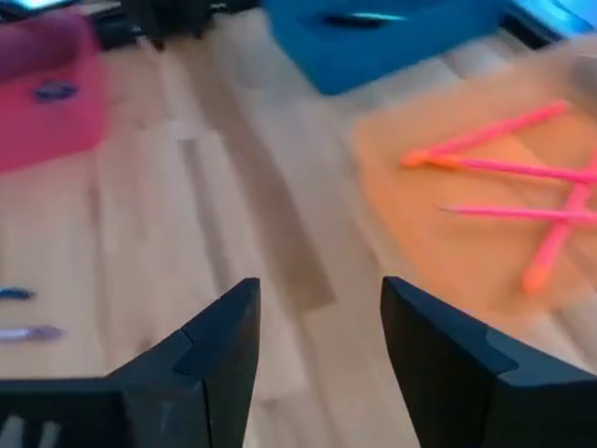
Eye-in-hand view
| lens-to-spot at [547, 350] distance | 28.0 cm. |
| lens-to-spot at [489, 178] distance | 36.6 cm. |
| lens-to-spot at [467, 245] distance | 33.1 cm. |
| lens-to-spot at [37, 177] distance | 41.8 cm. |
| lens-to-spot at [178, 217] distance | 37.2 cm. |
| lens-to-spot at [250, 153] distance | 41.0 cm. |
| camera depth of the spot at [147, 306] | 32.2 cm. |
